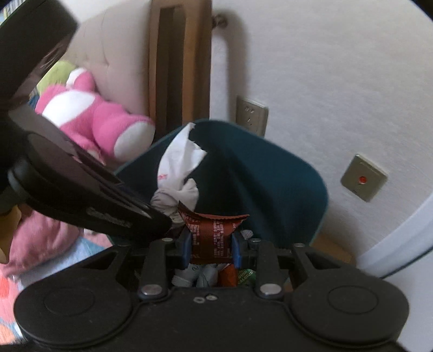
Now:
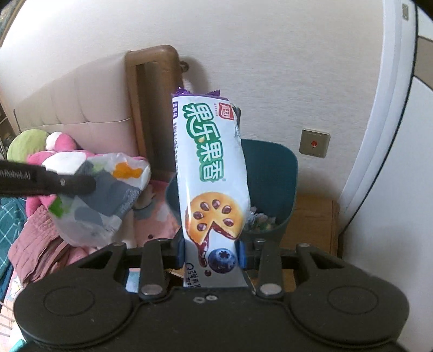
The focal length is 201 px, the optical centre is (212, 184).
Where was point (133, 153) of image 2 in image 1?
[142, 112]
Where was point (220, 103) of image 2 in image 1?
moved
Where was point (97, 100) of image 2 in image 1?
[117, 43]
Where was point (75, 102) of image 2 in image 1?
[100, 41]
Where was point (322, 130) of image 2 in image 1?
[380, 167]
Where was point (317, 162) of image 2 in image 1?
[356, 204]
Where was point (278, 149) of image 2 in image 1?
[306, 175]
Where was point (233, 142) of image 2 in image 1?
moved
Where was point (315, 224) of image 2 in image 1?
hidden
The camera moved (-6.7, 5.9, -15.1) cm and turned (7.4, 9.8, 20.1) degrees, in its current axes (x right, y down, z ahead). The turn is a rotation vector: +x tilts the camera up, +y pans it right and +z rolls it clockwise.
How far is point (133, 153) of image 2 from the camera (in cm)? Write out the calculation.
In image 1: (142, 112)
Lens distortion: too large to triangulate
Depth by eye ~ 65.1 cm
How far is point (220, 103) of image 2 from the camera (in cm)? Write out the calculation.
In image 1: it moved, so can't triangulate
Depth by eye ~ 13.5 cm
